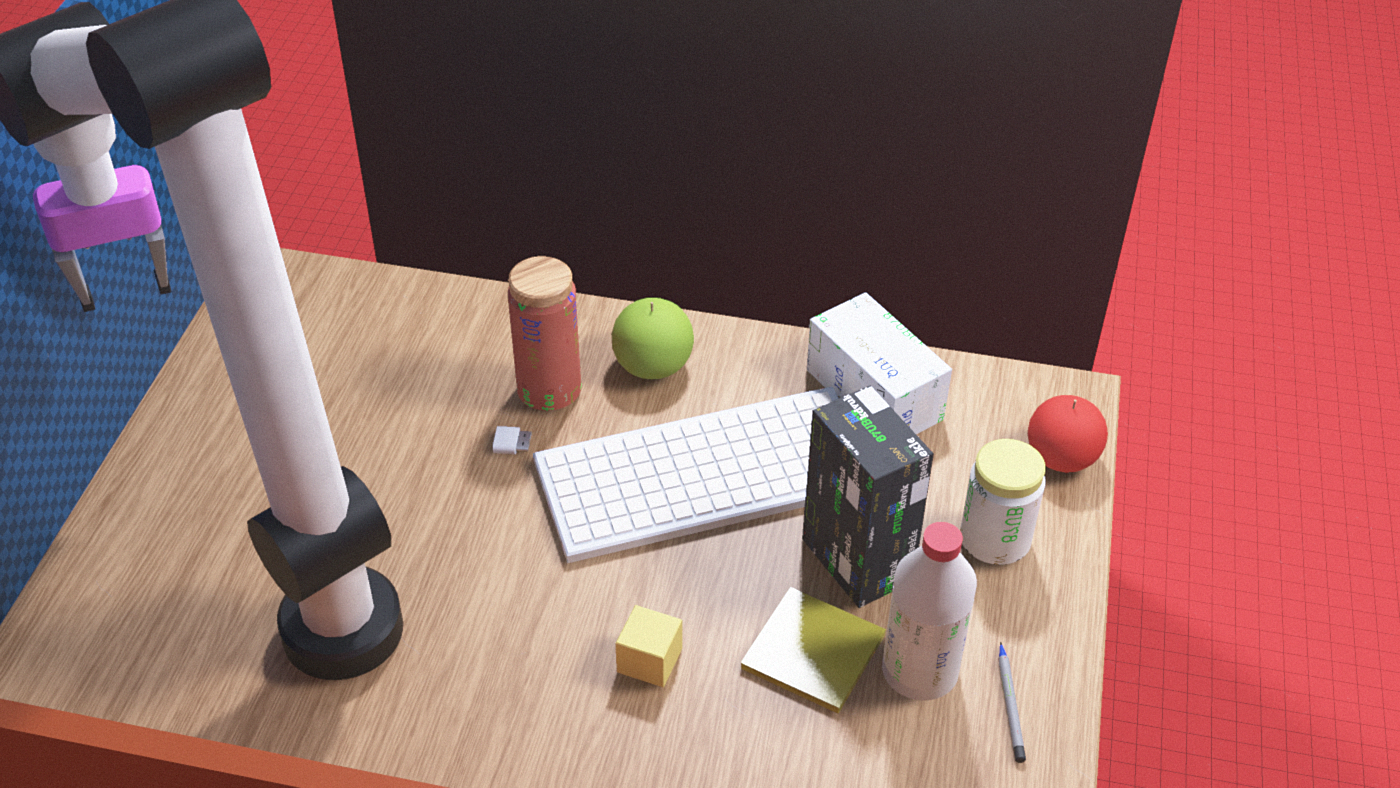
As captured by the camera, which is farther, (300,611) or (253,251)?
(300,611)

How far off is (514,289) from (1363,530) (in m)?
1.44

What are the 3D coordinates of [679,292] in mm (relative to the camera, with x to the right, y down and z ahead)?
(-27, -133, 2214)

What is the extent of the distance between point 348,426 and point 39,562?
0.30 metres

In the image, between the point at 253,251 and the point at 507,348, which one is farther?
the point at 507,348

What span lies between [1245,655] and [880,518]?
1060mm

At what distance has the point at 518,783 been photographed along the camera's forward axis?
1.35 meters

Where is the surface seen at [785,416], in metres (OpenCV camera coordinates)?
(0.082, 0.022, 1.613)

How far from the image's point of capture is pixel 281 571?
1.33 metres

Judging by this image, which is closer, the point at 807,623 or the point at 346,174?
the point at 807,623

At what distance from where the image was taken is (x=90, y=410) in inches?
61.03

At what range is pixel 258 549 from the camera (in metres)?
1.36

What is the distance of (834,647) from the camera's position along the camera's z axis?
1.43 m

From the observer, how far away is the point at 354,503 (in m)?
1.33

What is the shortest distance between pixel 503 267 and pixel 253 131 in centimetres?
100.9

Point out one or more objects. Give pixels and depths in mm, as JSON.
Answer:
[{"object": "jar", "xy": [1002, 501], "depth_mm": 1446}, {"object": "keyboard", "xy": [680, 476], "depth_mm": 1561}]

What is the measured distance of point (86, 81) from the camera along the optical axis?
3.664 ft

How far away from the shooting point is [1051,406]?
1.56 metres
